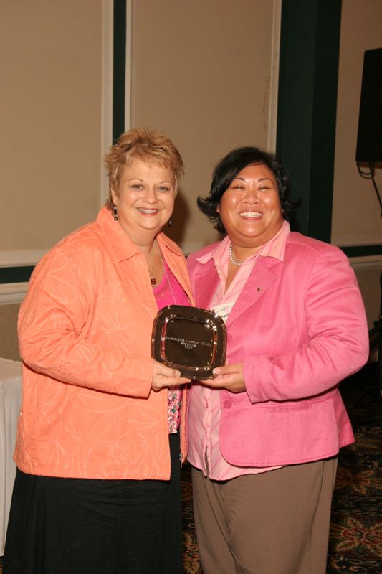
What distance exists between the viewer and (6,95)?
3.28 meters

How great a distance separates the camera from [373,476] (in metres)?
3.75

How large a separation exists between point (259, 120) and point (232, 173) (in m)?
2.81

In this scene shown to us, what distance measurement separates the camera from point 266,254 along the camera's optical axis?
1995 millimetres

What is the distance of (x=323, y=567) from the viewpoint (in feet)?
6.53

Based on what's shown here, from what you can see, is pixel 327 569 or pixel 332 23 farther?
pixel 332 23

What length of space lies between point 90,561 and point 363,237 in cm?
433

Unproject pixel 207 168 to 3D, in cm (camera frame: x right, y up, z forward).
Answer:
(11, 77, 438)

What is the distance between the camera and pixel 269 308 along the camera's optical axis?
1896 mm

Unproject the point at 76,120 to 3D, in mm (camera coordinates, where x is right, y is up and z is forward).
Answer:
(-613, 886, 3602)

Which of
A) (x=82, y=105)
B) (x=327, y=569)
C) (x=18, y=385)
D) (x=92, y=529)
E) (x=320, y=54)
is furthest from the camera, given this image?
(x=320, y=54)

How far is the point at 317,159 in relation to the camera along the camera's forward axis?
194 inches

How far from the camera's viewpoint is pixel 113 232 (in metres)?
1.91

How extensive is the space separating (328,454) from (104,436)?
24.9 inches

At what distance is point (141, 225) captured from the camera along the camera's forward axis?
76.7 inches

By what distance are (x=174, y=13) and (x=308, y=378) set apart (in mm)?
2953

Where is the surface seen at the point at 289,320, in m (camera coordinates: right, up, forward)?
(0.28, -0.09, 1.88)

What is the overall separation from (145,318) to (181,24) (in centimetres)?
281

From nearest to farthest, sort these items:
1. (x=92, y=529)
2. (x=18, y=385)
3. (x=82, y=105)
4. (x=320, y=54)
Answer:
(x=92, y=529), (x=18, y=385), (x=82, y=105), (x=320, y=54)

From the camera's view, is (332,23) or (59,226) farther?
(332,23)

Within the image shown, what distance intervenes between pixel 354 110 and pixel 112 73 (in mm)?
2373

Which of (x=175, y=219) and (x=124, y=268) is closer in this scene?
(x=124, y=268)

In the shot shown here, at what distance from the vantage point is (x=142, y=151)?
1.91 meters
